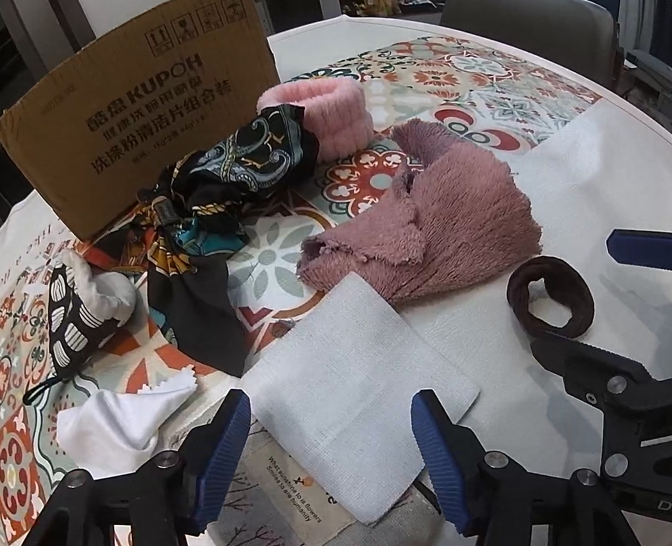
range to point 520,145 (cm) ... 22.7
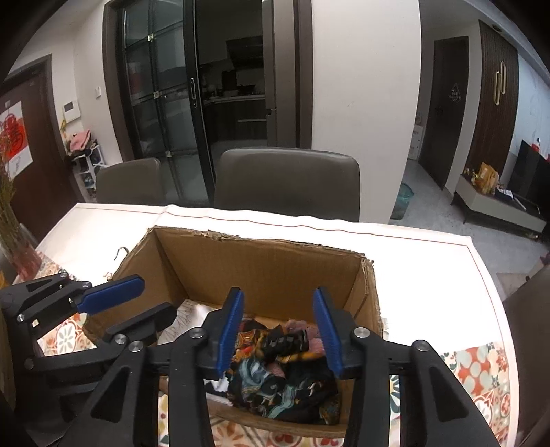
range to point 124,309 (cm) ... 16.6
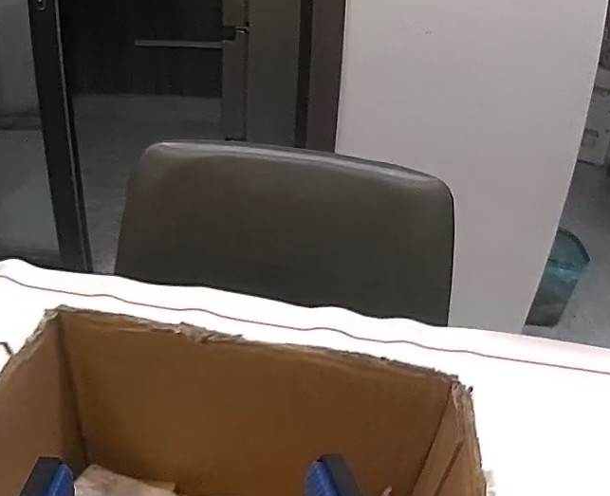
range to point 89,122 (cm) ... 300.6
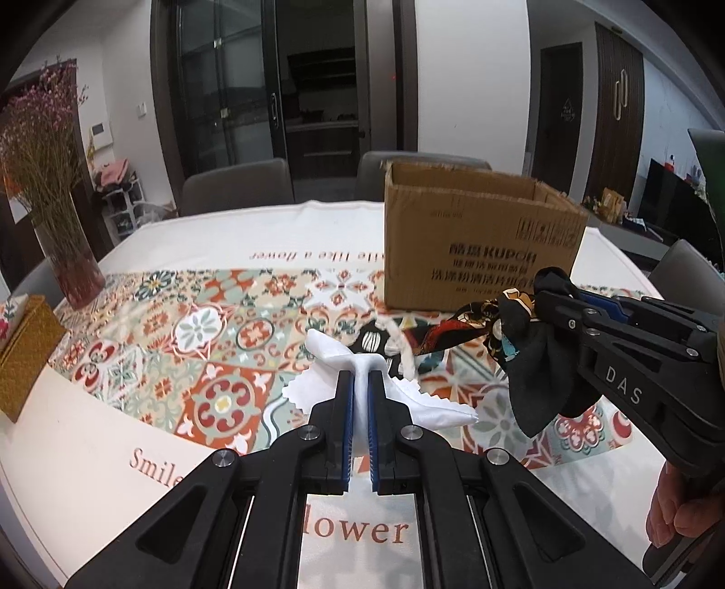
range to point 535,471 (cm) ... 17.5
